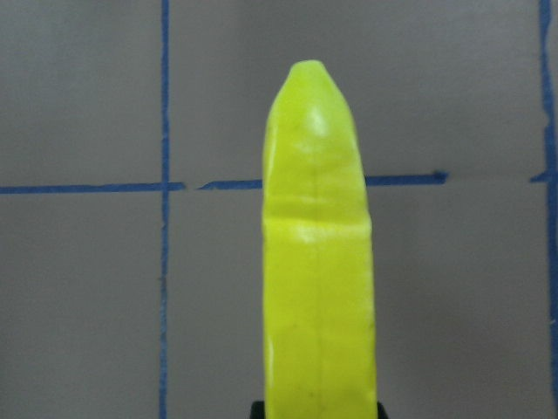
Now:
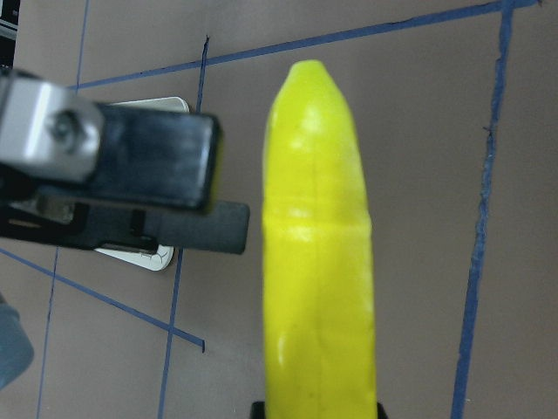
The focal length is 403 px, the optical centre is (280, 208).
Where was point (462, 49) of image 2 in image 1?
[140, 216]
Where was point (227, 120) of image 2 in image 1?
out of view
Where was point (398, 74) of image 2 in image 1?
[98, 229]
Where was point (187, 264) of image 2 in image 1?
out of view
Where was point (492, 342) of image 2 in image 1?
out of view
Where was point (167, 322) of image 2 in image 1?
out of view
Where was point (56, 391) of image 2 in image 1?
out of view
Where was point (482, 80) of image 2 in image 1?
[154, 242]
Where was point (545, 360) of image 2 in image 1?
out of view
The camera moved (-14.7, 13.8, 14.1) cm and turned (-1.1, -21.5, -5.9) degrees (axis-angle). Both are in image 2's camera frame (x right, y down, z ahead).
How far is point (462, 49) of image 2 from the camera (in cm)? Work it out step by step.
In image 1: (140, 216)
Lens distortion: small
Without the rotation = (140, 216) rotated by (1.1, 21.5, 5.9) degrees = (297, 202)
Shift in x = 297 − 462 = -165 px
Pixels from centre = 297 − 280 = 17 px
Depth = (focal length × move right − pixels from centre × move ahead) ÷ shift = (403 × (-14.7) − 17 × 14.1) ÷ (-165) = (-5924.1 − 239.7) ÷ (-165) = -6163.8 ÷ (-165) = 37.4 cm
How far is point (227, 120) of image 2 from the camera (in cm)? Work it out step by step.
In image 1: out of view, so can't triangulate
Depth ≈ 55.7 cm
